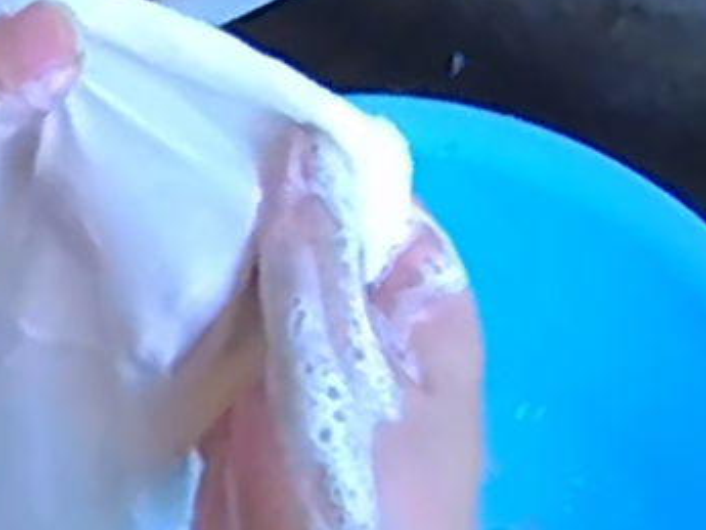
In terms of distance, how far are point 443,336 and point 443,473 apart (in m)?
0.029

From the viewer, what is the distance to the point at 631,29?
68.5 cm

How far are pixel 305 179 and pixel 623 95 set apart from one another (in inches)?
18.08

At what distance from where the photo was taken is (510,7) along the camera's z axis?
0.701m

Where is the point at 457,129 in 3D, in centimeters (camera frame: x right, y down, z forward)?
(4.5, -5.9, 63.8)

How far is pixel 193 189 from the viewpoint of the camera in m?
0.294

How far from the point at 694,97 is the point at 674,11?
5.8 cm

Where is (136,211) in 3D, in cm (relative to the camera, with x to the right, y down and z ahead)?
(-4.5, -1.1, 29.5)

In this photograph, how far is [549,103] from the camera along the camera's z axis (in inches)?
29.56

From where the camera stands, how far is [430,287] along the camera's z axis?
1.002ft

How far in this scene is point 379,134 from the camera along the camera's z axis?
30.5 centimetres

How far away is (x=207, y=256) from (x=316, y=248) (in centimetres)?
2.3

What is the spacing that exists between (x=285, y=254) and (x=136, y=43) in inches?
2.06

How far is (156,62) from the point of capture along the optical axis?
0.291 meters

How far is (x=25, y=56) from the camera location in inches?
11.09

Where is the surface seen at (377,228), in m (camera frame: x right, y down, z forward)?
(0.005, -0.008, 0.306)

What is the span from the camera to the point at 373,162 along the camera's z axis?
0.996 ft

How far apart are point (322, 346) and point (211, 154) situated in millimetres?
46
